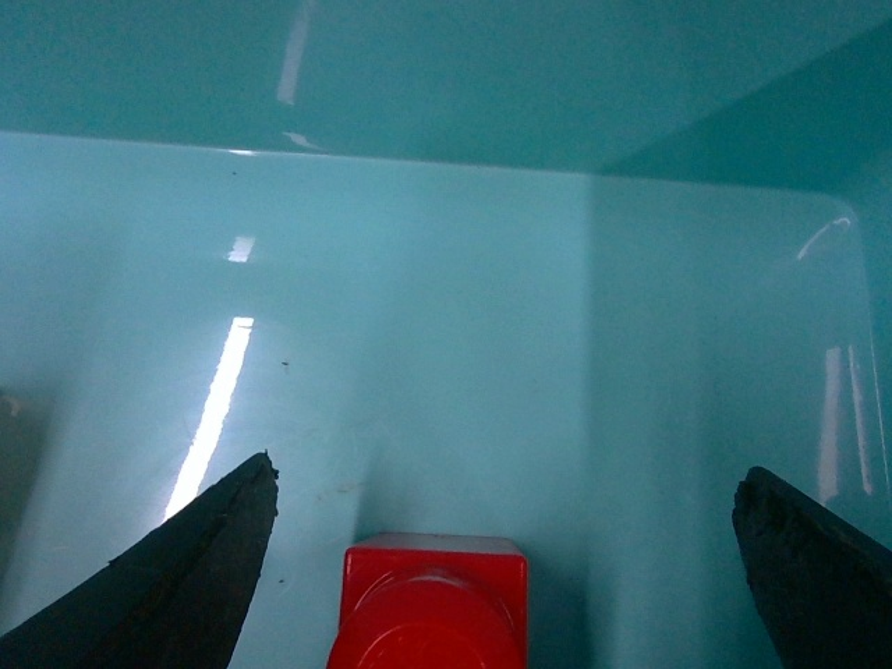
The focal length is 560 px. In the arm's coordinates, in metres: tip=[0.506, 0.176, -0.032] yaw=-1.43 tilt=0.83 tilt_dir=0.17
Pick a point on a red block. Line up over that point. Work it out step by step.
Red block: at (434, 600)
Where the gripper would land: (500, 488)
Error right in the image ≈ -0.011 m
Error up in the image ≈ -0.018 m
Image right, in the arm's axes = (cos(yaw), sin(yaw)) = (cos(-1.43), sin(-1.43)) = (0.140, -0.990)
Image up, in the arm's axes = (-sin(yaw), cos(yaw)) = (0.990, 0.140)
Move = error right * image right + error up * image up = -0.011 * (0.140, -0.990) + (-0.018) * (0.990, 0.140) = (-0.019, 0.008) m
Target = tip + move = (0.506, 0.176) + (-0.019, 0.008) = (0.487, 0.184) m
Length of the move = sqrt((-0.019)^2 + 0.008^2) = 0.021 m
Already lined up (within 0.02 m)? 0.021 >= 0.02, so no
